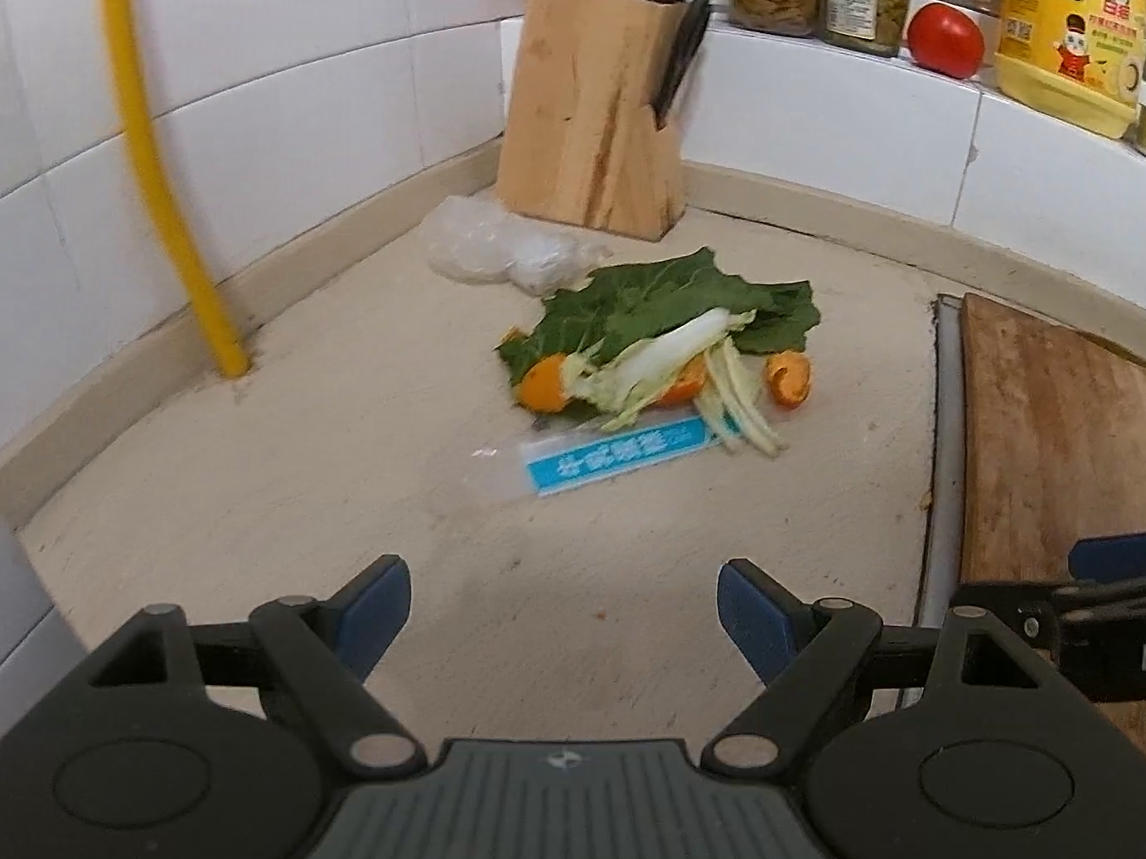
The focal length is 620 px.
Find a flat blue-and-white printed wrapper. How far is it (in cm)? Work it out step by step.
Location: (606, 458)
Endpoints: (525, 472), (706, 425)
Size in pixels = √((706 − 525)² + (472 − 425)²) = 187 px
Physical size ≈ 9.3 cm
Depth = focal length × physical size / size in pixels = 620 × 9.3 / 187 = 30.8 cm
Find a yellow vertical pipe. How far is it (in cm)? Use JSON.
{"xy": [142, 123], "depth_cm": 26.0}
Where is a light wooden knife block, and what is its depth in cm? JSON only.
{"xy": [600, 123], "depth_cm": 42.7}
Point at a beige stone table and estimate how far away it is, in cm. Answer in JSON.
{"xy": [292, 478], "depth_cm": 28.8}
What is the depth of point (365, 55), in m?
0.400
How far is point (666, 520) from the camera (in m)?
0.265
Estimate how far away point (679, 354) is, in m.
0.305
